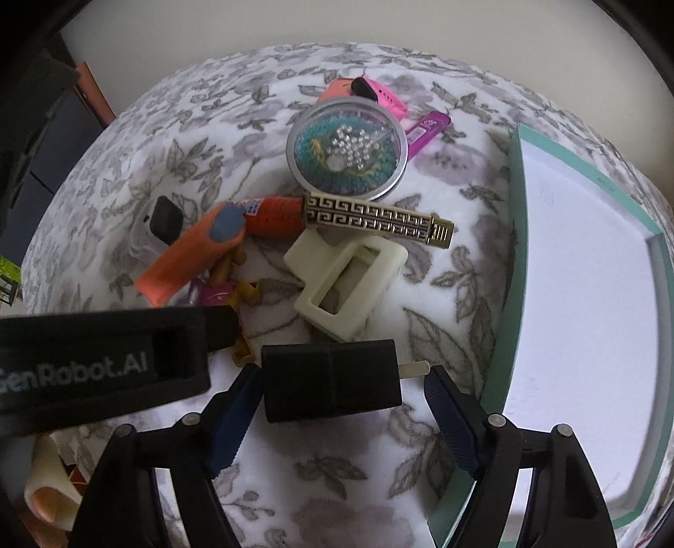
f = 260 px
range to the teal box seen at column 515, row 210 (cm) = 13
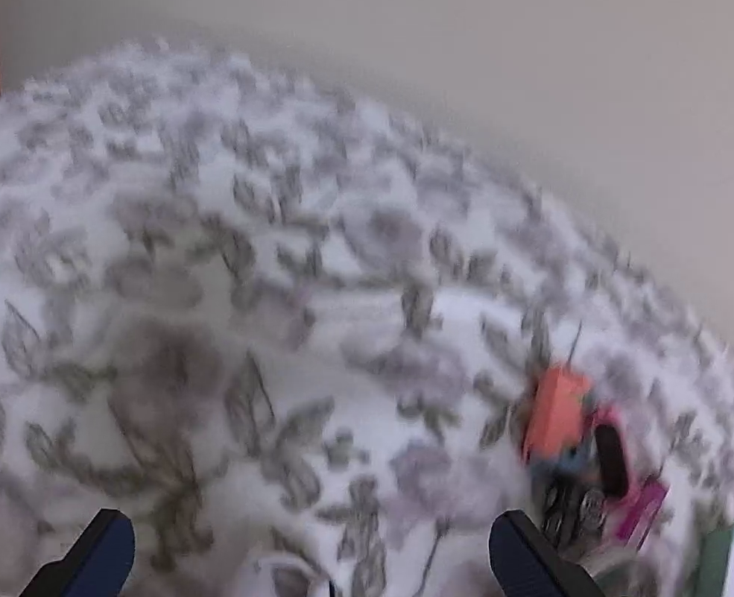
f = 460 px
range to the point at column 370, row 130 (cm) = 44
